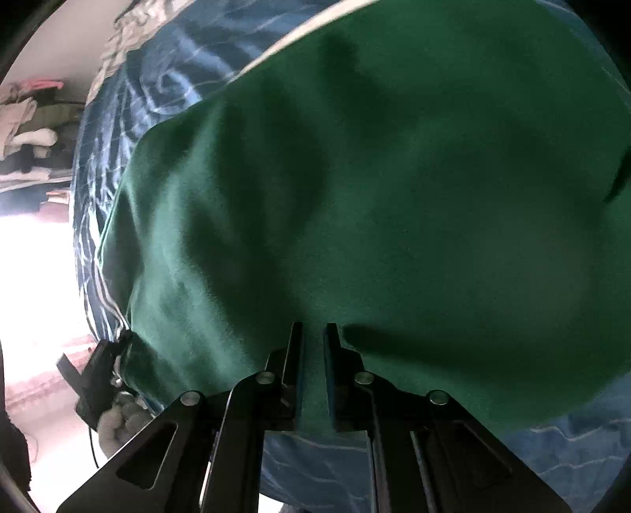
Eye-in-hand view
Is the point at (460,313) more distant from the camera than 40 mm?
Yes.
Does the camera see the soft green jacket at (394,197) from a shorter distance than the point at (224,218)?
Yes.
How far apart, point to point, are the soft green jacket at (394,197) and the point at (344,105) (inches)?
2.1 in.
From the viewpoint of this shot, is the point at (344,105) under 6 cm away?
No.
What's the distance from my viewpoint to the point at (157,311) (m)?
0.158 m.
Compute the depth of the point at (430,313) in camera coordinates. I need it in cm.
9.7 cm.
